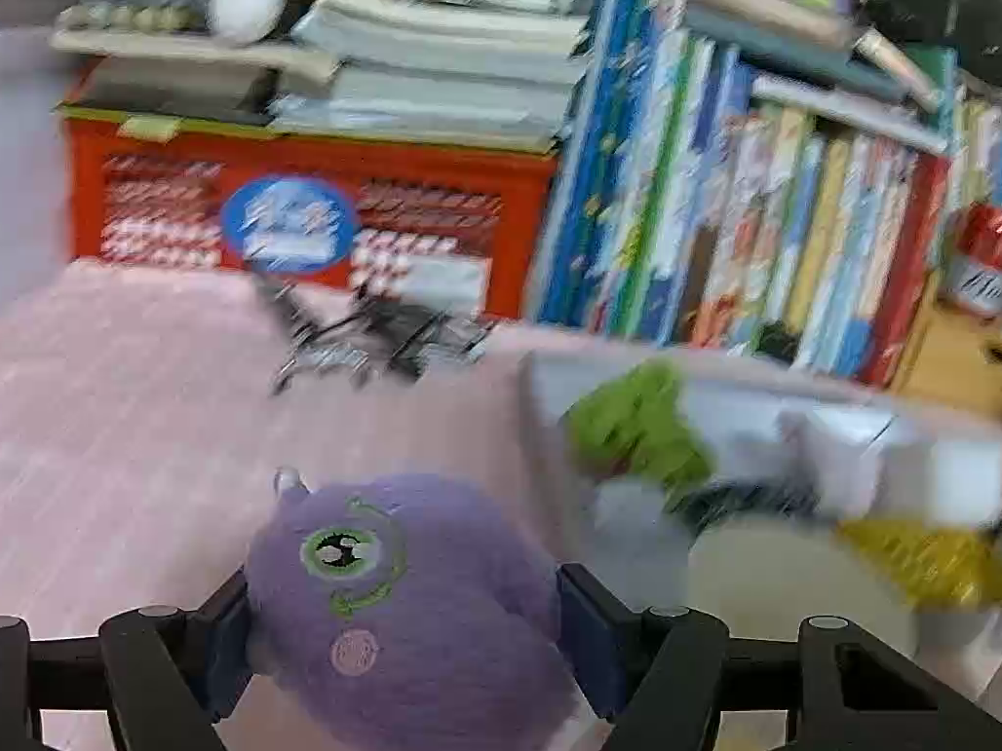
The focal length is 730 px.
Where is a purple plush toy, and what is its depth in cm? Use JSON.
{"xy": [404, 607], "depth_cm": 12.5}
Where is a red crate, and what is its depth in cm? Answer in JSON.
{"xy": [149, 180], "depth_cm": 53.0}
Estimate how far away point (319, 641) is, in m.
0.12
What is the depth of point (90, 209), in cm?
54.1
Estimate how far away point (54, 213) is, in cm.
51.6
